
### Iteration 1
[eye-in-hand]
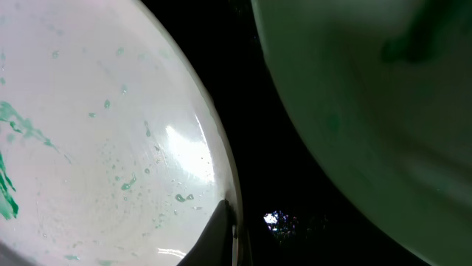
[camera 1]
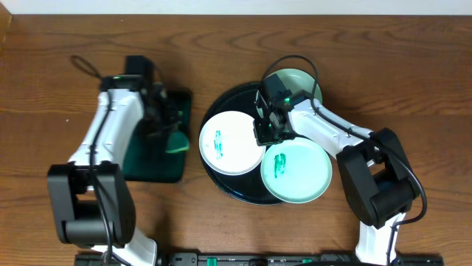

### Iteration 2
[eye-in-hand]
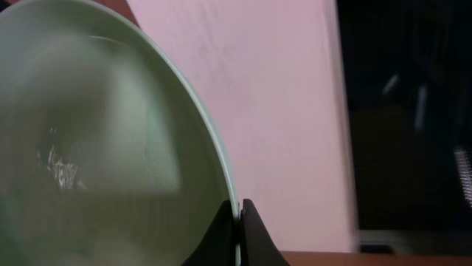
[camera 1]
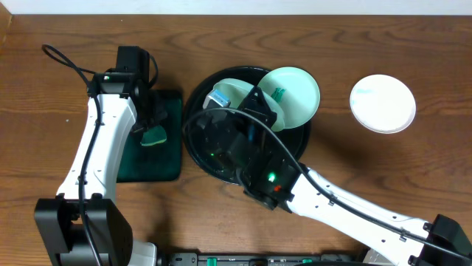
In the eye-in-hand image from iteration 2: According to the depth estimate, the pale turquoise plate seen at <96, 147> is 0.133 m from the camera.
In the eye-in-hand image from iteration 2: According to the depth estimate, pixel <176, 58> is 0.505 m from the camera.
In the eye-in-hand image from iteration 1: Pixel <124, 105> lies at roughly 0.093 m from the camera.
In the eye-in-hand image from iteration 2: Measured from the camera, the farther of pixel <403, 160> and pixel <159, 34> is pixel <403, 160>.
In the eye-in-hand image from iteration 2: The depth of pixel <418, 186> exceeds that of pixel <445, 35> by 0.212 m.
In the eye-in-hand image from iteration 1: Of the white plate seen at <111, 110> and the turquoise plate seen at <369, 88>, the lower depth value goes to the turquoise plate.
